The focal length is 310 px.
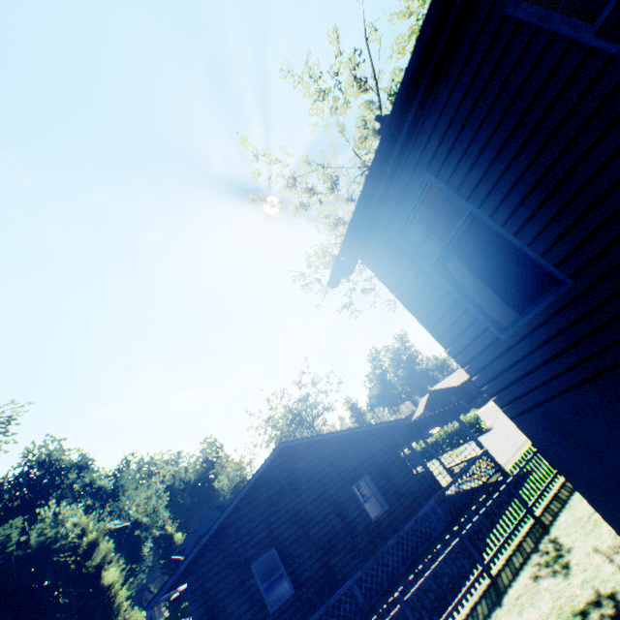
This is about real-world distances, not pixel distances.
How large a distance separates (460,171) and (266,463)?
13.4 meters

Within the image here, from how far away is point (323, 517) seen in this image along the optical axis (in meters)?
13.1

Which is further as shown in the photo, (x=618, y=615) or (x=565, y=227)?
(x=618, y=615)

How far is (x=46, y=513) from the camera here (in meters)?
33.7

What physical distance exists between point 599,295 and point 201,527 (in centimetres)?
4767

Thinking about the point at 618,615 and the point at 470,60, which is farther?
the point at 618,615

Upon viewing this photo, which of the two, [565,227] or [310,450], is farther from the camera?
[310,450]

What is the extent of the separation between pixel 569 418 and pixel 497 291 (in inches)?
63.7

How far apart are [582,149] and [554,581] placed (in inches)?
350

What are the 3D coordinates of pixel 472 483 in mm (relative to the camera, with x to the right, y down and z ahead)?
(8776, 9404, 16766)

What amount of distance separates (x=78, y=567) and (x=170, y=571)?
128ft

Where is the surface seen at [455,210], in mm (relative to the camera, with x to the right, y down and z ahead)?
(1951, -1329, 4148)

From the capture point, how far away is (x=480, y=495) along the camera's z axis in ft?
47.1

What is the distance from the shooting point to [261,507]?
1286 centimetres

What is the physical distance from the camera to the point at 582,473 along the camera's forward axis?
3512mm

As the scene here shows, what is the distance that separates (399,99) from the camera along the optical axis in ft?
11.2

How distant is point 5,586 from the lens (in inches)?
1157

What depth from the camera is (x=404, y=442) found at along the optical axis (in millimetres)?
15336

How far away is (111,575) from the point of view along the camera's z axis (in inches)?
1135

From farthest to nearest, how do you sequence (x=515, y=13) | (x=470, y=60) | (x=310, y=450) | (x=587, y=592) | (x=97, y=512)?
(x=97, y=512) > (x=310, y=450) > (x=587, y=592) > (x=470, y=60) > (x=515, y=13)

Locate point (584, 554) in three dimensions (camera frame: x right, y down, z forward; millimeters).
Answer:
(6091, 5425, 6875)

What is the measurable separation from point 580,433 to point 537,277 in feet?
5.81

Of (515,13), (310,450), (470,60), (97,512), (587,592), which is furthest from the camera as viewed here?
(97,512)
